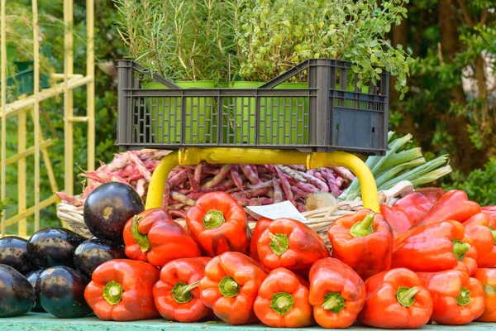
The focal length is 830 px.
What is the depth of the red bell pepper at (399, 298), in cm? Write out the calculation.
Edges: (358, 314), (431, 314)
Real size ≈ 20.9 cm
Apparent size = 431 - 358 = 73 px
Distance from the camera = focal length × real size / apparent size = 830 × 20.9 / 73 = 237.6 cm
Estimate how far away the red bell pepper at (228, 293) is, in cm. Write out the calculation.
Edges: (232, 251), (232, 325)
Real size ≈ 21.2 cm
Apparent size = 325 - 251 = 74 px
Distance from the camera = focal length × real size / apparent size = 830 × 21.2 / 74 = 237.8 cm
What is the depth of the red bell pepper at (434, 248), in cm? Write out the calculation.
Edges: (393, 243), (476, 249)
Real size ≈ 25.8 cm
Apparent size = √((476 - 393)² + (249 - 243)²) = 83 px
Distance from the camera = focal length × real size / apparent size = 830 × 25.8 / 83 = 258.0 cm
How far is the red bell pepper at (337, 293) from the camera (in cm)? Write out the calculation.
Edges: (333, 257), (333, 328)
Real size ≈ 19.7 cm
Apparent size = 328 - 257 = 71 px
Distance from the camera = focal length × real size / apparent size = 830 × 19.7 / 71 = 230.3 cm
